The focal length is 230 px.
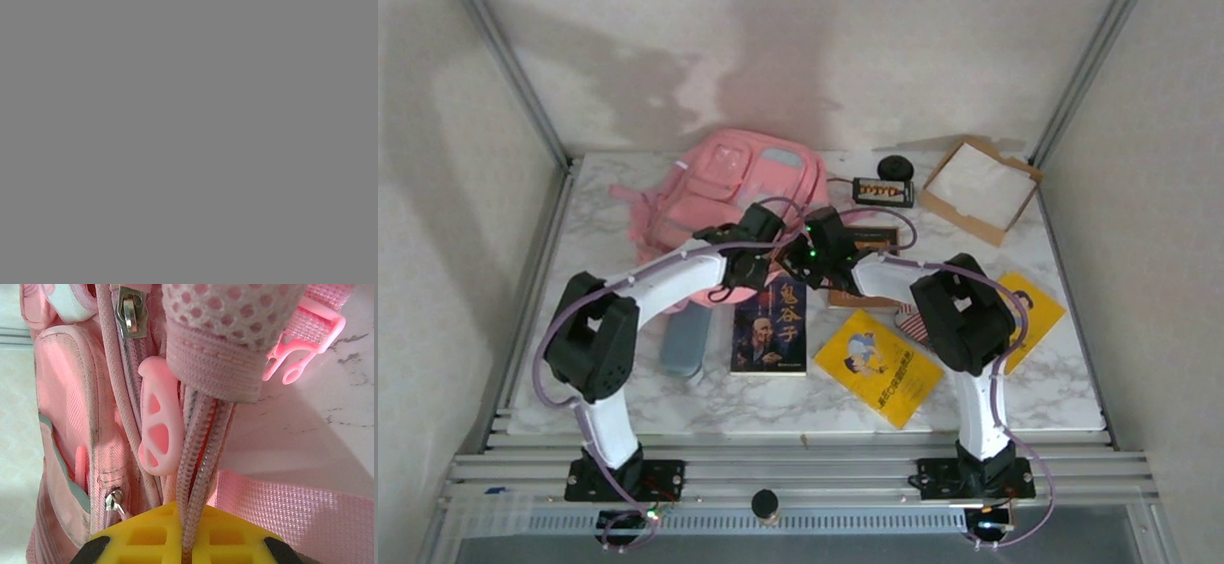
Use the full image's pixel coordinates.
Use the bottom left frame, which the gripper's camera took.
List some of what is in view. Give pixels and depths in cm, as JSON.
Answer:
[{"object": "pink plastic puller", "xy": [157, 430], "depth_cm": 7.2}]

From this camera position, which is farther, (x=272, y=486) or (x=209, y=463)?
(x=272, y=486)

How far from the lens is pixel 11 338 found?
1.760 ft

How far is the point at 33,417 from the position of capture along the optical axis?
55.0cm

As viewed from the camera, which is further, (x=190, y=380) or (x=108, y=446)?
(x=108, y=446)

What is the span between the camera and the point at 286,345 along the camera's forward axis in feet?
0.31

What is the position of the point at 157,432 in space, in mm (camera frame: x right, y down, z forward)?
(-9, 2, 71)

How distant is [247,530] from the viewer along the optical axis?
6.7 cm

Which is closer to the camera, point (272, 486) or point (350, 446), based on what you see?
point (350, 446)

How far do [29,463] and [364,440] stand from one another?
62.4 centimetres

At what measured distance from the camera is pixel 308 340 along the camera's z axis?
0.09 meters

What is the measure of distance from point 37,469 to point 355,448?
61.7 centimetres

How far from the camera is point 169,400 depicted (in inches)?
2.61

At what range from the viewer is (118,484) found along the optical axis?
111 millimetres

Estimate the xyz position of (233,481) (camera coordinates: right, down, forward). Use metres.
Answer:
(0.026, 0.032, 0.130)

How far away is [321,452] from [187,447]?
0.07 metres

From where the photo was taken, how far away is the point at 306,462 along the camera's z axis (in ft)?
0.35
